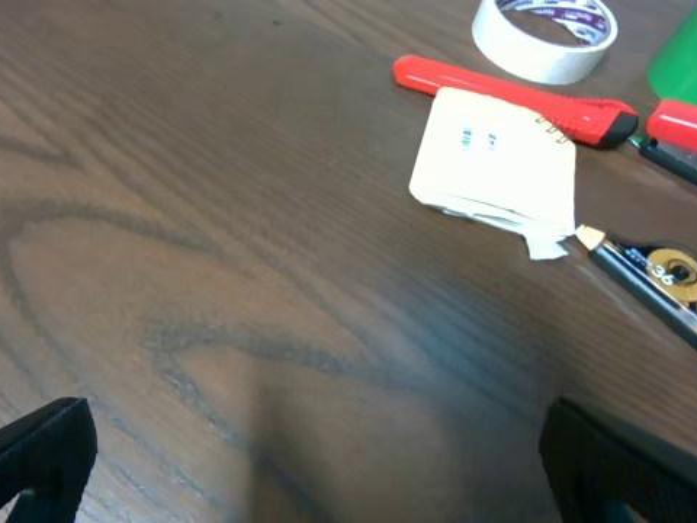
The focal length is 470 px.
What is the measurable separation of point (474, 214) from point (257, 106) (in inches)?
5.28

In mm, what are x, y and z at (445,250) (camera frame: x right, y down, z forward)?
(47, -5, 237)

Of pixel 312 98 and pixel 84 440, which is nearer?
pixel 84 440

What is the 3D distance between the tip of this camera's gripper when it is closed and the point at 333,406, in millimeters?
97

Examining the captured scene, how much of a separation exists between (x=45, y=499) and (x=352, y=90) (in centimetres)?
25.9

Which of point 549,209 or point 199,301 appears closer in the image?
point 199,301

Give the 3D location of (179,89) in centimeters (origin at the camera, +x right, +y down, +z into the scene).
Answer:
(-9.8, -9.9, 26.4)

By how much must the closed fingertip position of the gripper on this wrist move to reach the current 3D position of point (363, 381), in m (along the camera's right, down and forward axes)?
(0.013, 0.015, 0.101)

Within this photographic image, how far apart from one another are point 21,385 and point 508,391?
19.7 centimetres

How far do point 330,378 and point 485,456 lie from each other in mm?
68

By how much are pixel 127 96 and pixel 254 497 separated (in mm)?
217

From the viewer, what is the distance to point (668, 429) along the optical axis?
0.685 feet

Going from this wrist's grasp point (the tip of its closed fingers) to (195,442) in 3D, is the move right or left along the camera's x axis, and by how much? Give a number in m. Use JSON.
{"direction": "left", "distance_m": 0.051}

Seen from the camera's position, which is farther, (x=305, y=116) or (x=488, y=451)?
(x=305, y=116)

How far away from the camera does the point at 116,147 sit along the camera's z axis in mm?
236

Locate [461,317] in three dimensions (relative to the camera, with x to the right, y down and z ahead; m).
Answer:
(0.051, 0.025, 0.219)

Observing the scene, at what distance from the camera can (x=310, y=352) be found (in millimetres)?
198

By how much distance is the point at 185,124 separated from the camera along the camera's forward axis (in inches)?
9.89

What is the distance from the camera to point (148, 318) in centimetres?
19.3

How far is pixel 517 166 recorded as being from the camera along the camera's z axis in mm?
249

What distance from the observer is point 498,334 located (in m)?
0.218

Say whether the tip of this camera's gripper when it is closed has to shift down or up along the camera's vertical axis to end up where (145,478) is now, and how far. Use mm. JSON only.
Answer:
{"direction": "down", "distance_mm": 44}

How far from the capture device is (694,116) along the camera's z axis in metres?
0.270

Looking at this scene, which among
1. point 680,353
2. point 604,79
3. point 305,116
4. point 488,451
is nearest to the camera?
point 488,451

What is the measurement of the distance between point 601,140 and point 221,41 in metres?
0.237

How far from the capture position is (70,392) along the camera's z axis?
173 millimetres

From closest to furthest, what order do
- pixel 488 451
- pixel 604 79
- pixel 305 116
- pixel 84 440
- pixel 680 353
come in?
pixel 84 440 < pixel 488 451 < pixel 680 353 < pixel 305 116 < pixel 604 79
